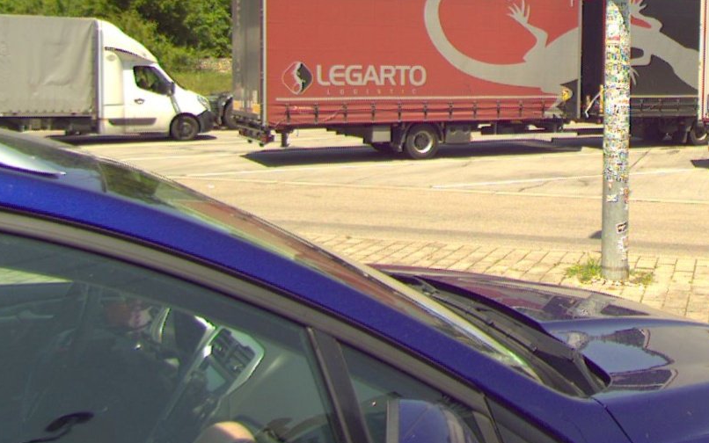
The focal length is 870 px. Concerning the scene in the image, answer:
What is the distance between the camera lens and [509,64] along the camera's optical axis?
19645 millimetres

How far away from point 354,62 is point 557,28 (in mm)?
5201

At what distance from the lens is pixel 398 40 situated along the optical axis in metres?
18.6

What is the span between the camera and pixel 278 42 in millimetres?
17667

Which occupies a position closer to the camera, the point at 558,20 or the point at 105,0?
the point at 558,20

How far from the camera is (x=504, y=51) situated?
64.0 feet

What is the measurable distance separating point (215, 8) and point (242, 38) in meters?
23.6

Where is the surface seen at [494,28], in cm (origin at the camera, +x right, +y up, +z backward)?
(319, 422, -1932)

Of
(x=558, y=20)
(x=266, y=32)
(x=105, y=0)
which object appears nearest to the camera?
(x=266, y=32)

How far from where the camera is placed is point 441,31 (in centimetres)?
1889

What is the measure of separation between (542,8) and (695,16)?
4.05 m

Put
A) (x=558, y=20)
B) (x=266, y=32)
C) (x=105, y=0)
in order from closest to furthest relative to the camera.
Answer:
(x=266, y=32) → (x=558, y=20) → (x=105, y=0)

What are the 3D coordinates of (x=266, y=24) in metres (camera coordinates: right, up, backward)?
(-1.72, 3.80, -17.55)

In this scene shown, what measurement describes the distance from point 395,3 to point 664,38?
7623mm

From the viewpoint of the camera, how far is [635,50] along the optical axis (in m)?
20.8

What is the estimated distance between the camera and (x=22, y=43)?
22.7m

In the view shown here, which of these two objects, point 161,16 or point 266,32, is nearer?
point 266,32

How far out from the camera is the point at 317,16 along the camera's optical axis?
17.9 metres

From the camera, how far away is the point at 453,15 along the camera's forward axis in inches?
744

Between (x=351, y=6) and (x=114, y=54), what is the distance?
8.29 meters

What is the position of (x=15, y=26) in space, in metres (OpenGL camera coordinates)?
(-8.21, 4.67, -22.64)

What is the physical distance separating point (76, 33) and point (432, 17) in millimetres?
9654
